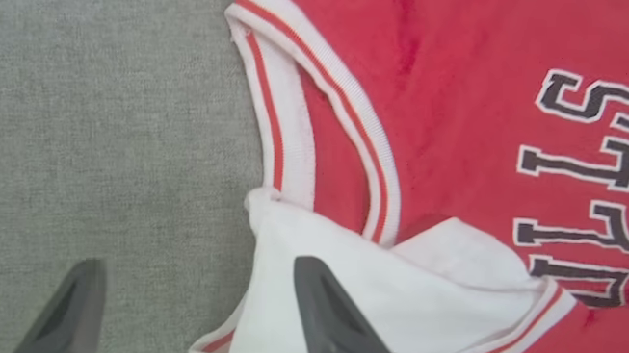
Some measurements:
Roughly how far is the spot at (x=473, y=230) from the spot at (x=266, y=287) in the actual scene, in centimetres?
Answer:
9.8 cm
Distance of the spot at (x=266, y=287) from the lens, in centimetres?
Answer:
16.3 cm
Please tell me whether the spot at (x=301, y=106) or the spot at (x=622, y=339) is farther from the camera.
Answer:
the spot at (x=622, y=339)
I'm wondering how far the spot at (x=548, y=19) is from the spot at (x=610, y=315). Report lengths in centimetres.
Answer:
13.8 cm
